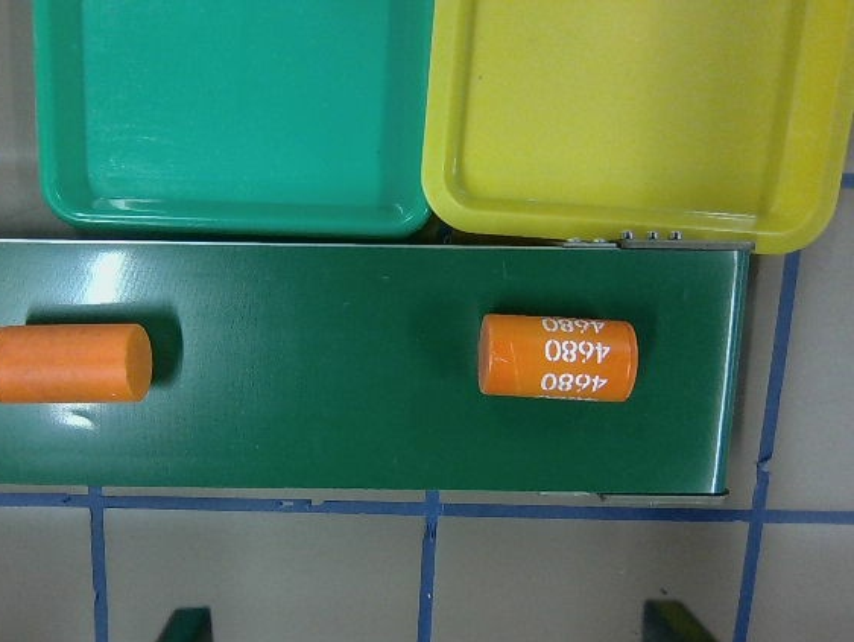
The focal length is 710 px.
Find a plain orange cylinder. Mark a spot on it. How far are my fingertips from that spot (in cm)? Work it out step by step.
Where the fingertips would meet: at (422, 619), depth: about 16.0 cm
Plain orange cylinder: at (35, 364), depth: about 39.2 cm
Ahead = object depth - fingertip depth = 39.2 - 16.0 = 23.2 cm
Right of the fingertips: about -19.8 cm
Down from the fingertips: about -5.8 cm
Distance = sqrt(ahead^2 + right^2 + down^2) = sqrt(23.2^2 + (-19.8)^2 + (-5.8)^2) = 31.0 cm
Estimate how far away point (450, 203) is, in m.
0.44
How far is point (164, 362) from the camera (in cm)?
42.7
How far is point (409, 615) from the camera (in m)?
0.53
